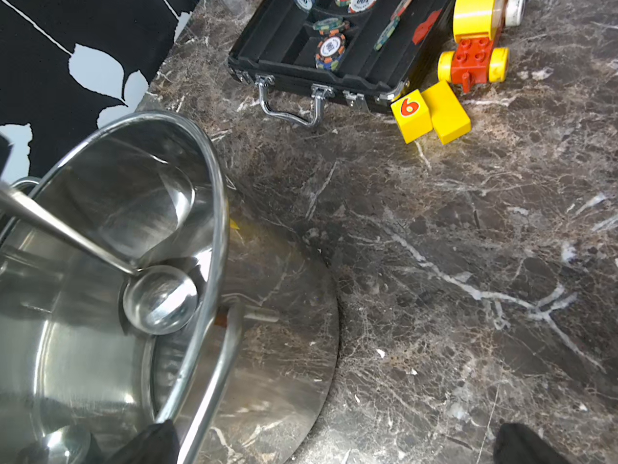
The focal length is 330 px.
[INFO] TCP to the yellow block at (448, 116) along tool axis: 27.0 centimeters.
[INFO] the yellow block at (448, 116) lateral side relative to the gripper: Right.
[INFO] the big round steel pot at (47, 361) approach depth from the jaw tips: 14.9 centimeters.
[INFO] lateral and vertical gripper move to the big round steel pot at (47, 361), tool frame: 24.7 centimeters to the left; 12.0 centimeters down.
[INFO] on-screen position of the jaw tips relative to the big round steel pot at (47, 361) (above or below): Below.
